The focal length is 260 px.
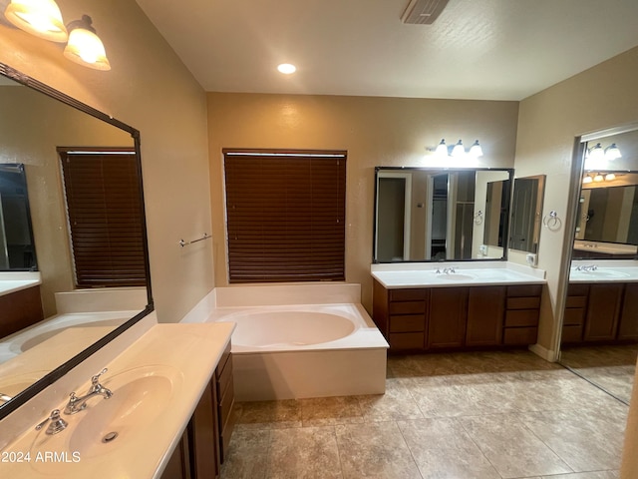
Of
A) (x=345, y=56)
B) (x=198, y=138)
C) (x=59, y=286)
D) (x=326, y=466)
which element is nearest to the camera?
(x=59, y=286)

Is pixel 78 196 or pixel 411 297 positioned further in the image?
pixel 411 297

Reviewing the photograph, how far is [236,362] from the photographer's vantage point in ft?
6.68

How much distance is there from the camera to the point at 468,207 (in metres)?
2.98

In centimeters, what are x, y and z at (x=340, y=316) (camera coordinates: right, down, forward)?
(22, 79, 269)

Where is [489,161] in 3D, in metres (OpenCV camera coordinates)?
(1.93, -0.88, 2.95)

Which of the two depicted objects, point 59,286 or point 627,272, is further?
point 627,272

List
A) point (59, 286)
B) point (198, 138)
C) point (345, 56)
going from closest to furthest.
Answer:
point (59, 286), point (345, 56), point (198, 138)

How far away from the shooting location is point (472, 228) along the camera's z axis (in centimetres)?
303

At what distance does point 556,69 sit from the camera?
221 centimetres

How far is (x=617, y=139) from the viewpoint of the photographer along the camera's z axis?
2.12 metres

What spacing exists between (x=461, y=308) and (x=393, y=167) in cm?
161

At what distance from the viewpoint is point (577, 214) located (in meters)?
2.36

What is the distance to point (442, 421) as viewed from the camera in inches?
73.9

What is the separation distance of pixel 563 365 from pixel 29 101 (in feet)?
13.4

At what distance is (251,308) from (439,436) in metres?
1.96

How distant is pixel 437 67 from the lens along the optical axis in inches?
85.7

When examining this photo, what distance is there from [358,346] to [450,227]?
5.87ft

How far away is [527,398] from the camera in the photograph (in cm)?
210

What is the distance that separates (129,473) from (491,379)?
8.81 ft

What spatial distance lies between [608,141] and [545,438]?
2357 millimetres

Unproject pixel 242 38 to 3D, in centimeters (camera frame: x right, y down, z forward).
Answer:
(-52, -137, 179)

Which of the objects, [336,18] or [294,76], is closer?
[336,18]
